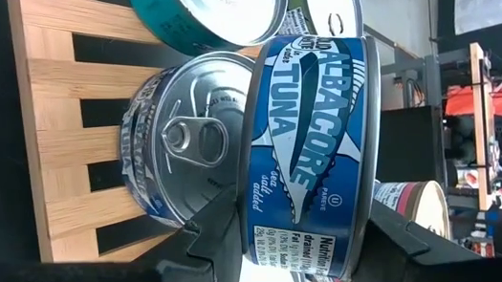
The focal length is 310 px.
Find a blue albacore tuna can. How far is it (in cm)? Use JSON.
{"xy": [308, 156], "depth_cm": 7.8}
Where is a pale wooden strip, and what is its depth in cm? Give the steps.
Location: (91, 210)
Edges: (89, 193), (98, 226)
Size in pixels = √((98 − 89)² + (226 − 193)²) = 34 px
Actual size ≈ 1.4 cm
Distance = focal length × actual size ÷ size in pixels = 310 × 1.4 ÷ 34 = 12.8 cm
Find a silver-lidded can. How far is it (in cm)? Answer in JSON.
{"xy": [181, 129], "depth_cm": 12.3}
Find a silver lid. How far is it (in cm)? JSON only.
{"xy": [235, 3], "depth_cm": 15.1}
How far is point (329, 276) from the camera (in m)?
0.091
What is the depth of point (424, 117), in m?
2.229
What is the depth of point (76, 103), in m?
0.126
